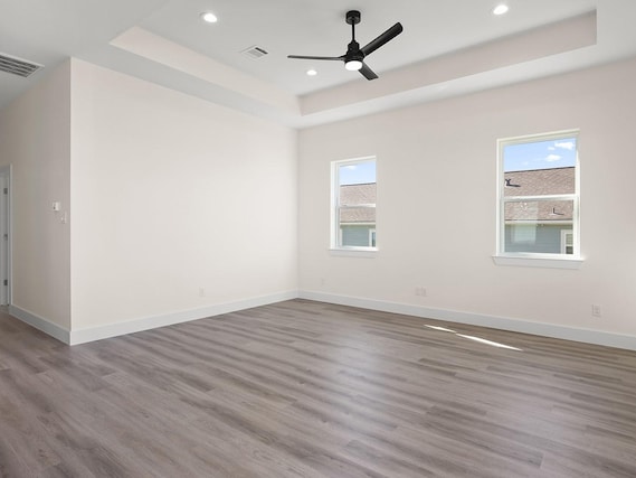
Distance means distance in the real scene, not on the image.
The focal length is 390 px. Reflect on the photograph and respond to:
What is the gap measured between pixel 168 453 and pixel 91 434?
556 mm

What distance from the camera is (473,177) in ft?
16.4

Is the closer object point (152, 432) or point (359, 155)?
point (152, 432)

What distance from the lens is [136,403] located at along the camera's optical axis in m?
2.68

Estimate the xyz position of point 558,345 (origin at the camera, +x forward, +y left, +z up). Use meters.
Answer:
(4.11, -2.52, -1.11)

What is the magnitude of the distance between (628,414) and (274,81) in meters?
5.02

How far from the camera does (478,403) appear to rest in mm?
2718

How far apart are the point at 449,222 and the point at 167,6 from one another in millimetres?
4006

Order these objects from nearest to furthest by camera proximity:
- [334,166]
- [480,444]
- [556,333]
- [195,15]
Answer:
[480,444] → [195,15] → [556,333] → [334,166]

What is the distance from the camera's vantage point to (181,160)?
4985 millimetres

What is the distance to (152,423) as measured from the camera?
2409 millimetres

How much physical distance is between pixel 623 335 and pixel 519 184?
193 centimetres

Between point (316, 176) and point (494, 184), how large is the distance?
2847 millimetres

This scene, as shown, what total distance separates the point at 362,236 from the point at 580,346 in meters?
3.14

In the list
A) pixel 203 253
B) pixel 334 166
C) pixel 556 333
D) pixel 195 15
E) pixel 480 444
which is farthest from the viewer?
pixel 334 166

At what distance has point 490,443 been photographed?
221cm

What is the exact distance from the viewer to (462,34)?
4016 mm

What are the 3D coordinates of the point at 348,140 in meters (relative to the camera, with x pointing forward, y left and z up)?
(6.18, -0.48, 1.56)

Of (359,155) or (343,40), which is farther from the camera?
(359,155)

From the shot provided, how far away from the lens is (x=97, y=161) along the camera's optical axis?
418 centimetres

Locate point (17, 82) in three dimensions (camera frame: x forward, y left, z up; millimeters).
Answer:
(4567, 3566, 1856)

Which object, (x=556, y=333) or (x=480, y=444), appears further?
(x=556, y=333)

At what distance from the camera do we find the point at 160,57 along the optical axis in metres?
4.08
